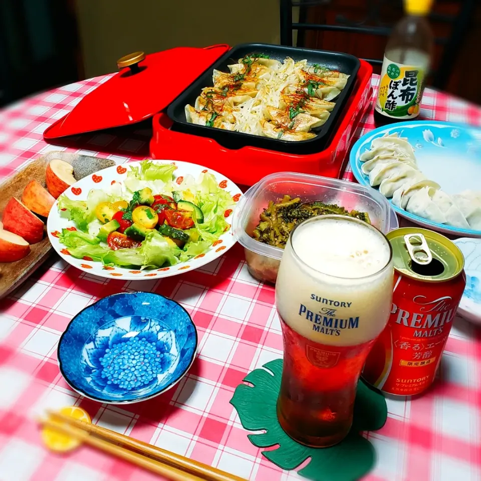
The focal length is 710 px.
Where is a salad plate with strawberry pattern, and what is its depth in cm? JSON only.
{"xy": [145, 220], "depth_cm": 76.2}
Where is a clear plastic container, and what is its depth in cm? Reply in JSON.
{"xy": [307, 193], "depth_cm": 77.4}
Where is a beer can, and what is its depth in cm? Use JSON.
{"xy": [416, 311], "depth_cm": 57.3}
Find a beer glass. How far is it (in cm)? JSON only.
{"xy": [329, 321], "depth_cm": 53.4}
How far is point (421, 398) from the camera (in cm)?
63.6
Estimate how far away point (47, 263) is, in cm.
76.0
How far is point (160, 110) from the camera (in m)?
0.923
